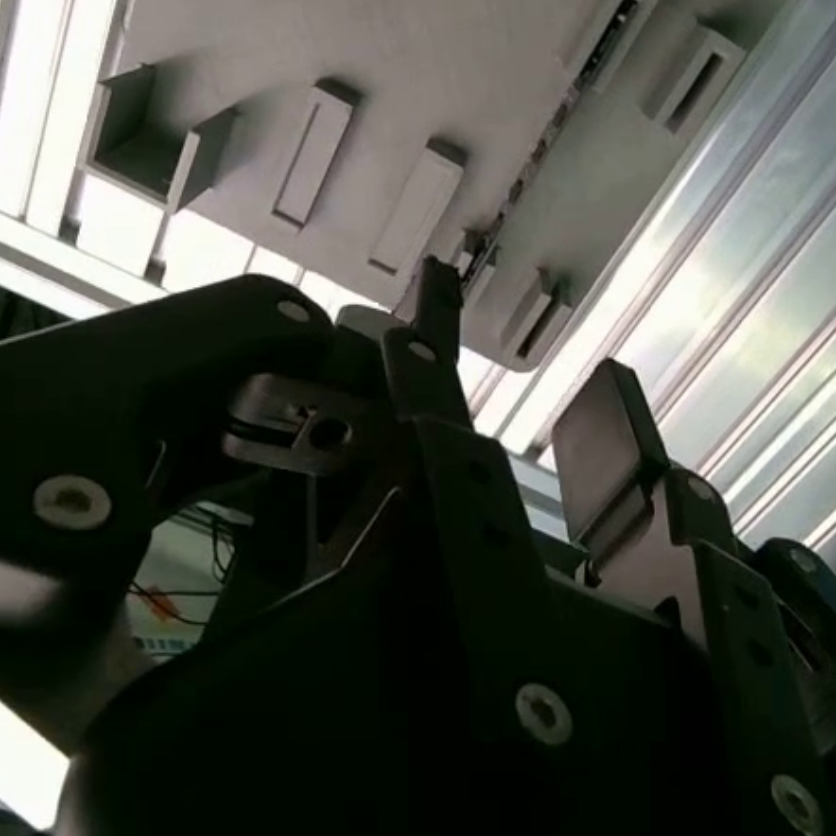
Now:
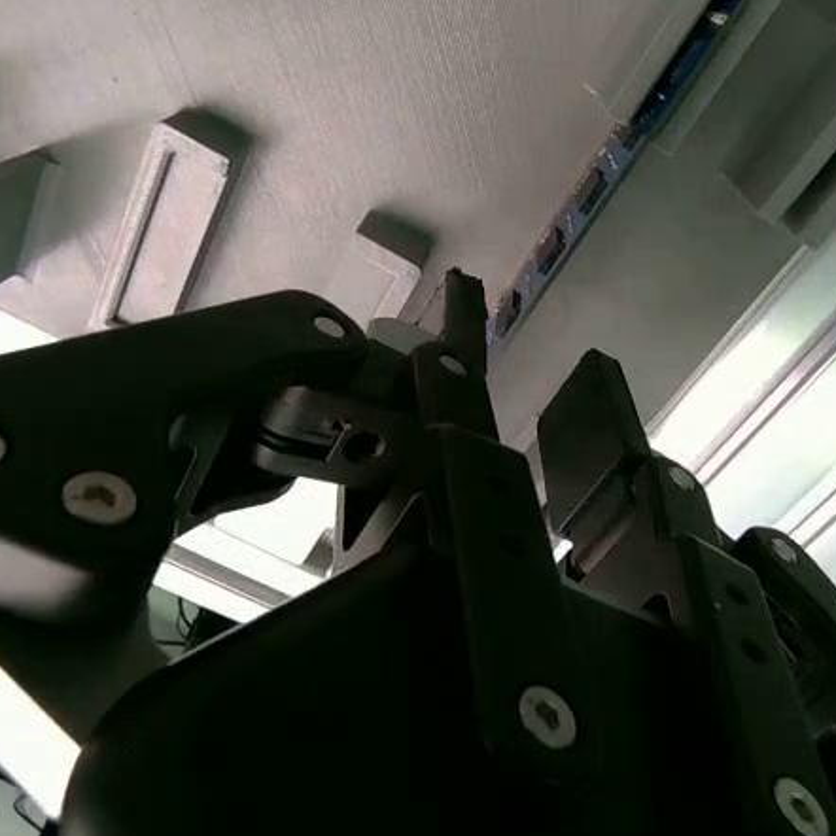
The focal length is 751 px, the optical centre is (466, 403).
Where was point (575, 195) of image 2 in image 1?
[552, 120]
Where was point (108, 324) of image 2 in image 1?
[271, 213]
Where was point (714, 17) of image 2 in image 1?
[619, 17]
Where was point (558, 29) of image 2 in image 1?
[538, 25]
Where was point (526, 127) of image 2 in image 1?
[522, 82]
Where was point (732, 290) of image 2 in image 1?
[648, 177]
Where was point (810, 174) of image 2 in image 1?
[678, 100]
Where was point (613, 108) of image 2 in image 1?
[570, 69]
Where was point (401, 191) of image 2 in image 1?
[449, 124]
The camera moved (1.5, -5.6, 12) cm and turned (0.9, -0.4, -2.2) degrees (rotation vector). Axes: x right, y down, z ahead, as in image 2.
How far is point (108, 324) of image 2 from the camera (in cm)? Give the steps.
Match in image 1: (271, 213)
Lens distortion: small
With the camera's turn undone = (271, 213) rotated by (-0.9, 0.4, 2.2) degrees = (284, 219)
Disparity in x = 284 − 108 = 176 px
Pixels from centre = 284 − 466 = -182 px
Depth = (focal length × move right − pixels from centre × move ahead) / disparity = (751 × 1.5 − (-182) × 12) / 176 = (1126.5 − (-2184)) / 176 = 3310.5 / 176 = 18.8 cm
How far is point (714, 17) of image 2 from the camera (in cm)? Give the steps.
Match in image 1: (619, 17)
Lens distortion: small
With the camera's turn undone = (619, 17) rotated by (-0.9, 0.4, 2.2) degrees = (638, 37)
Disparity in x = 638 − 714 = -76 px
Pixels from centre = 638 − 466 = 172 px
Depth = (focal length × move right − pixels from centre × move ahead) / disparity = (751 × 1.5 − 172 × 12) / (-76) = (1126.5 − 2064) / (-76) = -937.5 / (-76) = 12.3 cm
